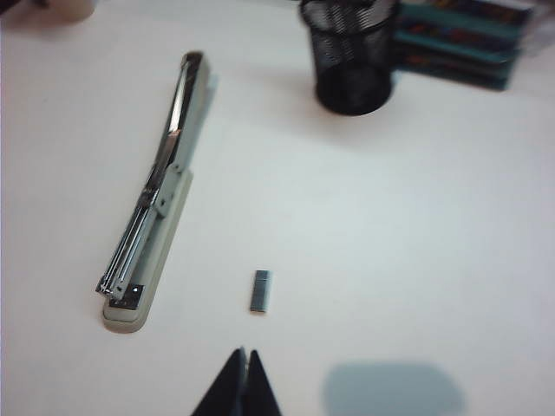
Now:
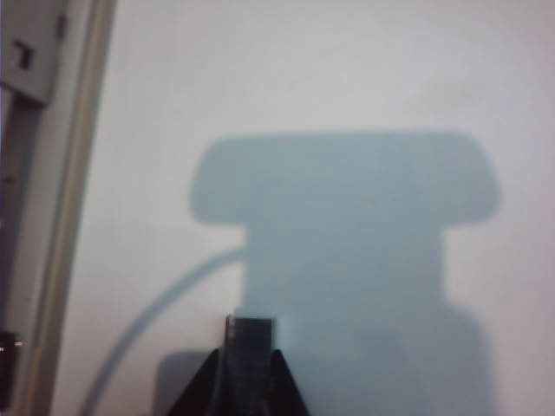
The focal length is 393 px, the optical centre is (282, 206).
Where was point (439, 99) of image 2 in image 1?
[283, 217]
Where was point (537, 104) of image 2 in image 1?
[308, 218]
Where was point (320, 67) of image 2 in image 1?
[251, 209]
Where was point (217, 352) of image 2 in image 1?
on the gripper
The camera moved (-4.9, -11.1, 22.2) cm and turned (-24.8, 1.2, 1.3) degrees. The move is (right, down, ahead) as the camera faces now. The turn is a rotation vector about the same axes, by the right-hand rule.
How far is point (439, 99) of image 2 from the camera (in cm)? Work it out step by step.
Match in image 1: (283, 217)
Lens distortion: small
Without the rotation = (283, 217) rotated by (24.8, -1.2, -1.3) degrees = (273, 38)
Parallax in x = 273 - 439 = -166 px
Pixels from centre = 273 - 282 = -9 px
Depth = (focal length * move right - pixels from centre * move ahead) / parallax = (393 * (-4.9) - (-9) * 22.2) / (-166) = (-1925.7 - (-199.8)) / (-166) = -1725.9 / (-166) = 10.4 cm
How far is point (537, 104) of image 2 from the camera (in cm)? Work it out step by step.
Match in image 1: (308, 218)
Lens distortion: small
Without the rotation = (308, 218) rotated by (24.8, -1.2, -1.3) degrees = (300, 38)
Parallax in x = 300 - 537 = -237 px
Pixels from centre = 300 - 282 = 18 px
Depth = (focal length * move right - pixels from centre * move ahead) / parallax = (393 * (-4.9) - 18 * 22.2) / (-237) = (-1925.7 - 399.6) / (-237) = -2325.3 / (-237) = 9.8 cm
